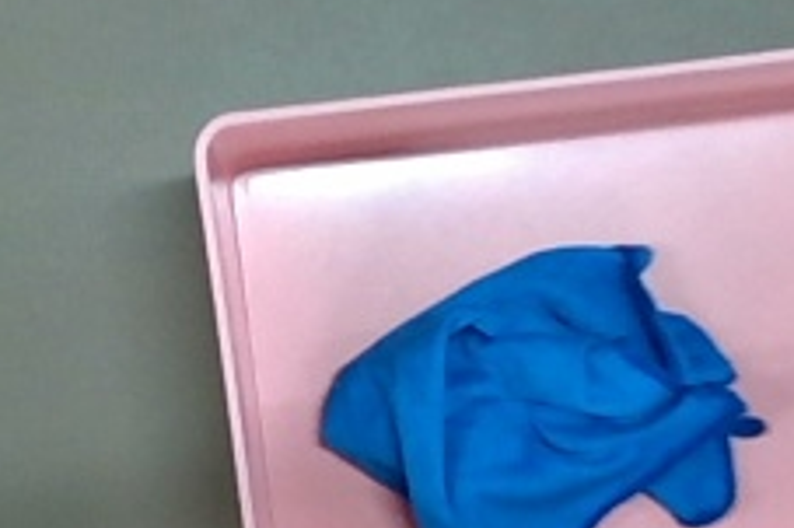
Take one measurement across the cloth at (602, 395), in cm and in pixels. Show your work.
Real size: about 14.4 cm
Opposite edges: (410, 511), (707, 333)
Apparent size = sqrt((707 - 410)^2 + (511 - 333)^2) = 346 px
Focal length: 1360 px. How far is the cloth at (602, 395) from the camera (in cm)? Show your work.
Distance from the camera = focal length * real size / apparent size = 1360 * 14.4 / 346 = 56.6 cm
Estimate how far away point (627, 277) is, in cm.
55.6
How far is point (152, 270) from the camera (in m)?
0.568
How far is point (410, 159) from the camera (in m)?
0.563
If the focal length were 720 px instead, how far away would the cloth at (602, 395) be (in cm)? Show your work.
Distance from the camera = focal length * real size / apparent size = 720 * 14.4 / 346 = 30.0 cm
